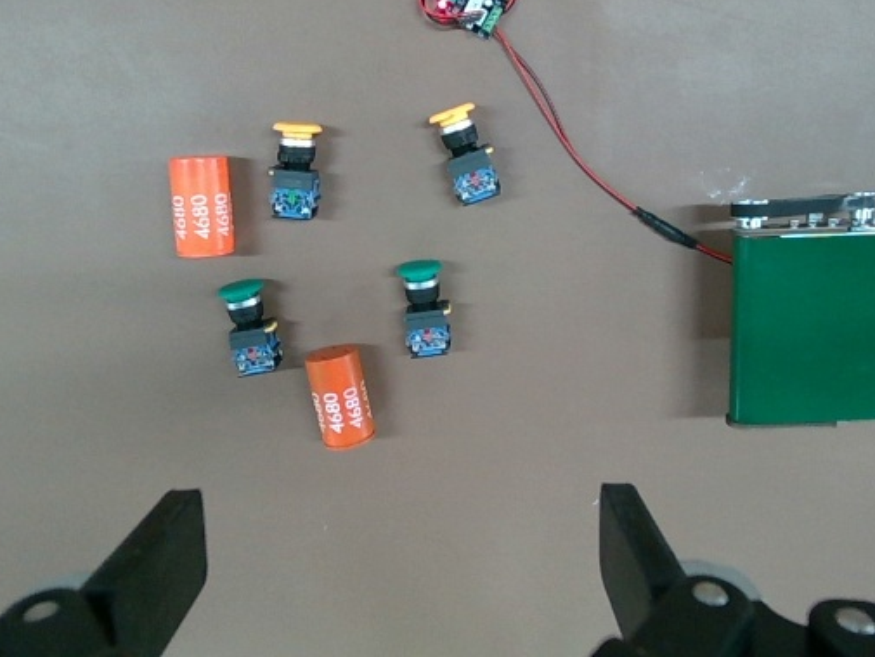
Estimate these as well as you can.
I need to know whether the orange cylinder located at (203, 224) is too wide for fingers that open to 9 centimeters. Is it? Return JSON.
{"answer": false}

I'm trying to figure out the layout here. Is the green-capped button located at (418, 271) on the left or the right of the orange cylinder located at (203, 224) in the photo? Return JSON.
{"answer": "right"}

